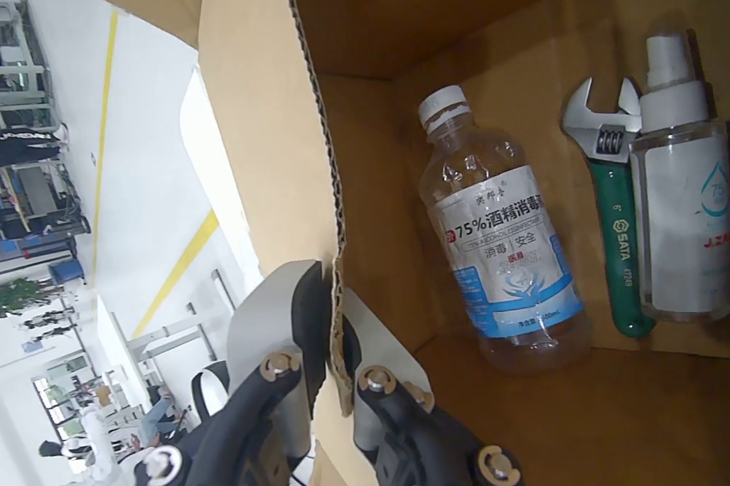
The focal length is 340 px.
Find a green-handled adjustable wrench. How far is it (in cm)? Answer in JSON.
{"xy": [603, 133], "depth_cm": 17.0}
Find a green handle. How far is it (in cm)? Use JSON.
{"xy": [612, 180], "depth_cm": 17.4}
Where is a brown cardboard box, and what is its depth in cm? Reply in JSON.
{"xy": [511, 6], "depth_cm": 17.6}
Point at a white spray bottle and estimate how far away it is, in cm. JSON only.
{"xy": [678, 160], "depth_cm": 14.0}
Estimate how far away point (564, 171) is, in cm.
19.1
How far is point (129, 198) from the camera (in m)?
2.726
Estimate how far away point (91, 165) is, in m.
3.156
